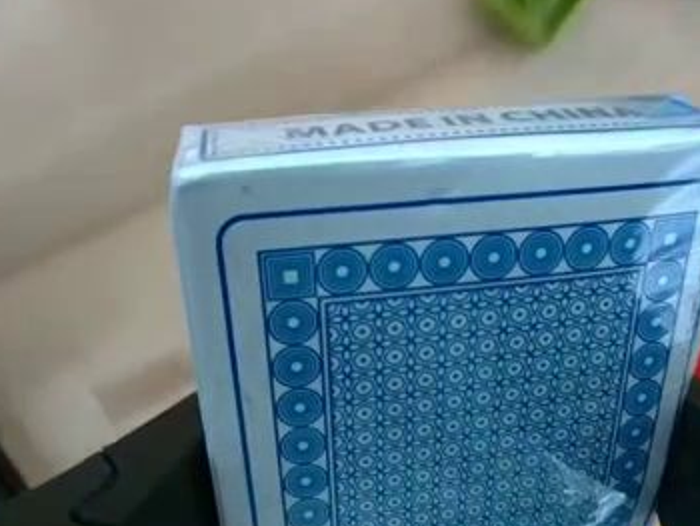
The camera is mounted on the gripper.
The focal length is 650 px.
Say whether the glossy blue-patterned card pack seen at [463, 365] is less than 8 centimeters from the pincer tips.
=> Yes
